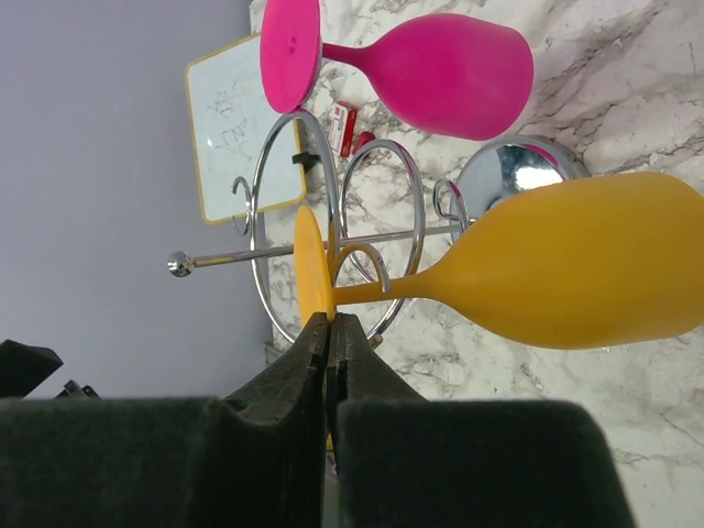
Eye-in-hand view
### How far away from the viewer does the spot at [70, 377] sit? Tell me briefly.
It's about 76.9 cm away.

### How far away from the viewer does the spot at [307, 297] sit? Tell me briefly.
It's about 16.7 cm away.

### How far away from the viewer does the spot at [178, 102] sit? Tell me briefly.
It's about 83.7 cm away.

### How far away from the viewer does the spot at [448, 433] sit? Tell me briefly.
It's about 3.3 cm away.

